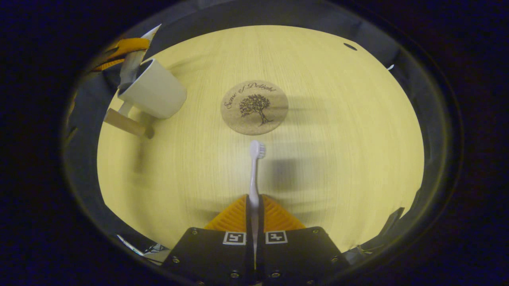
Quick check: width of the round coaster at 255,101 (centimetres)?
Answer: 10cm.
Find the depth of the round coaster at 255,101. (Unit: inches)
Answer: 7in.
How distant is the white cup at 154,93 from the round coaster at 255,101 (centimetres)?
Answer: 15cm.
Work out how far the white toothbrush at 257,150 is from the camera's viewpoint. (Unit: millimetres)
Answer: 149mm.
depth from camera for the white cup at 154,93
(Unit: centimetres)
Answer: 12cm.
